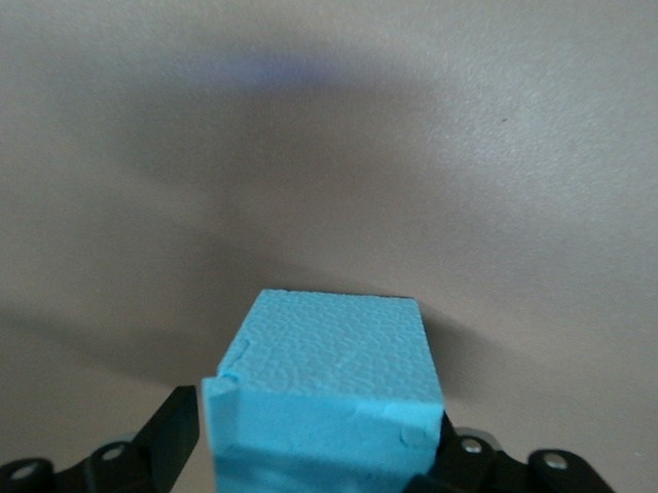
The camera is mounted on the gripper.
Operator: What's nearer the camera in this picture, the surface at (641, 321) or the light blue block at (329, 381)?
Robot: the light blue block at (329, 381)
Operator: Depth ordering question: the surface at (354, 389) in front of the surface at (35, 332) relative to the camera? True or false?
Robot: true
Operator: Could you check which is nearer to the camera, the surface at (13, 352) or the surface at (29, 73)?
Robot: the surface at (29, 73)
Operator: Would you say the surface at (344, 147) sits under 0.3 meters away from the camera? True or false?
Robot: true
Operator: I'd like the distance from the camera to the surface at (29, 202). Use metres.
Robot: 0.147 meters
Operator: Can you measure the surface at (35, 332) to the light blue block at (329, 381)? Use metres.
Robot: 0.141 meters
